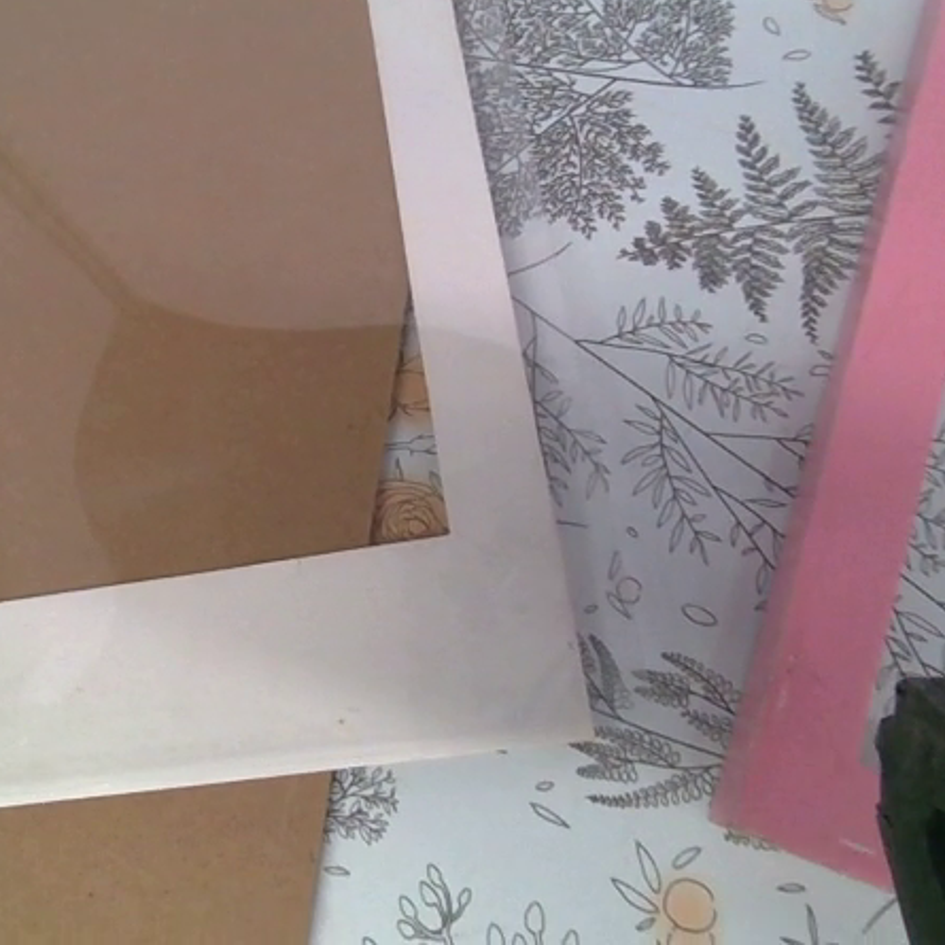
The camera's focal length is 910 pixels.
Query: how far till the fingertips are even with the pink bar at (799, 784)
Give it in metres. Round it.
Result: 0.06 metres
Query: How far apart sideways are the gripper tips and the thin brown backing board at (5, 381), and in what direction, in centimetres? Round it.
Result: Left by 10 centimetres
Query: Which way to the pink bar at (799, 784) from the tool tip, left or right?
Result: Right
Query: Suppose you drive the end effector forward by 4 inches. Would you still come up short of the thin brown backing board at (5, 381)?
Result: Yes
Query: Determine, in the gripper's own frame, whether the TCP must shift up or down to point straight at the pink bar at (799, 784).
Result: Down
